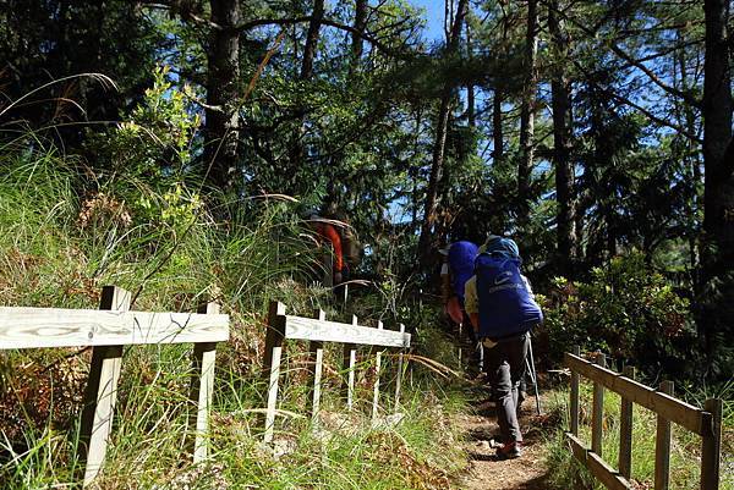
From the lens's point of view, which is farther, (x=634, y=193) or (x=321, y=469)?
(x=634, y=193)

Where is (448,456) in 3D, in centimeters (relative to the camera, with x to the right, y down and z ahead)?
(61, 158, 492)

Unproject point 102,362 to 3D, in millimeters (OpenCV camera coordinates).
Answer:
(-878, 389, 2189)

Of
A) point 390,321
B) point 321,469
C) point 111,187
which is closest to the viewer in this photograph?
point 321,469

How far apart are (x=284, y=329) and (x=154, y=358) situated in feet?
2.24

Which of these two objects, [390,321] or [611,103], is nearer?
[390,321]

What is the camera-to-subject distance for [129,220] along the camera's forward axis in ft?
13.2

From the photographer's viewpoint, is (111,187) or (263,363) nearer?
(263,363)

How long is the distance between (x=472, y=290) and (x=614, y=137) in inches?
236

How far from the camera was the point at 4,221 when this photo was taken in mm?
3525

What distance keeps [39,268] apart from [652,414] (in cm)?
506

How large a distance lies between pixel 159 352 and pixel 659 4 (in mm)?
11144

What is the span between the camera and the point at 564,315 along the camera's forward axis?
9117mm

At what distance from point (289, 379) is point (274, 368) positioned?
0.57 meters

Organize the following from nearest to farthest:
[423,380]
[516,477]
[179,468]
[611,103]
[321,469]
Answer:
[179,468] → [321,469] → [516,477] → [423,380] → [611,103]

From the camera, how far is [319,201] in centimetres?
985

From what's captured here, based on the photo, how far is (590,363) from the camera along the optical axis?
4.93 meters

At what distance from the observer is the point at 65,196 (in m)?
4.11

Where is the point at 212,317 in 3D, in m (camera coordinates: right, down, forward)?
(-0.66, 0.31, 2.80)

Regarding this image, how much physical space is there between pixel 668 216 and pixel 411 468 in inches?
322

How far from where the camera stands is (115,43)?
27.0ft

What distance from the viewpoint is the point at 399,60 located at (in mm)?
8602

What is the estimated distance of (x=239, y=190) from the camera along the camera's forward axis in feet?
25.9
